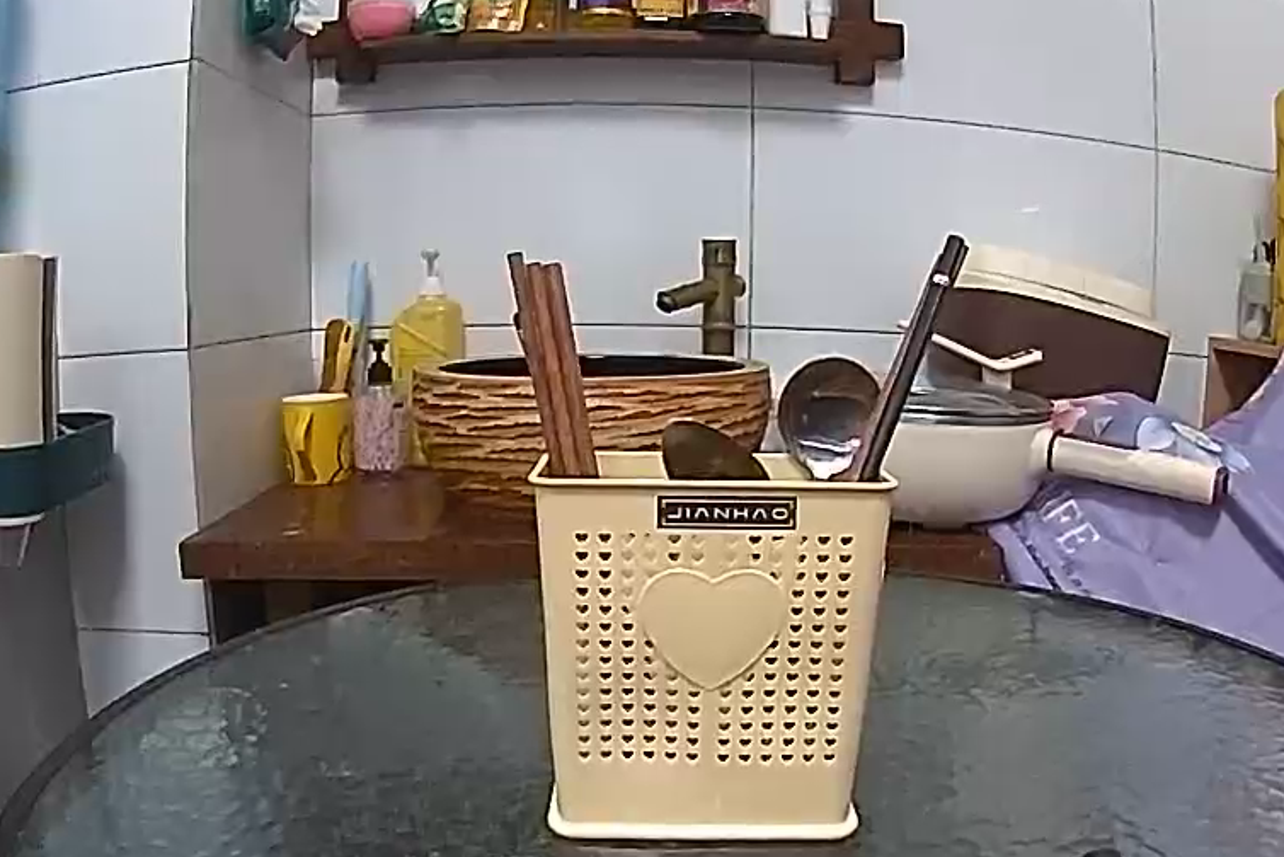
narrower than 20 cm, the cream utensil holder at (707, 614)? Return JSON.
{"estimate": true}

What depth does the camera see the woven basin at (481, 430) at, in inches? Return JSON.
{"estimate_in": 39.0}

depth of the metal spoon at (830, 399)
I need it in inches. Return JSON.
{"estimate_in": 17.4}

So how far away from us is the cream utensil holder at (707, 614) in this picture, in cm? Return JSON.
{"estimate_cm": 40.9}

